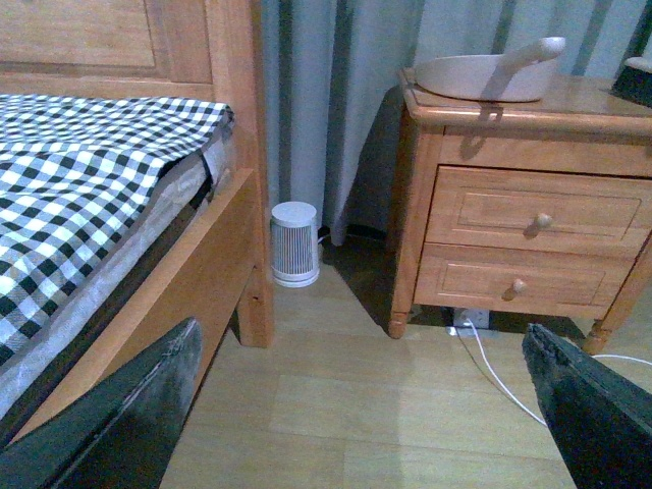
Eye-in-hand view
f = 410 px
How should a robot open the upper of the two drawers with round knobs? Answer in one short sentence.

Grip its round knob and pull it gently straight outwards.

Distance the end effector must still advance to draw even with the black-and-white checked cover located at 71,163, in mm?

272

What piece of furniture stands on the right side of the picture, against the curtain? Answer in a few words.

A wooden chest of drawers

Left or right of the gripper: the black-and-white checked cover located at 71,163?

left

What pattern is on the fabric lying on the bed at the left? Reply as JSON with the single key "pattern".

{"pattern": "checked"}

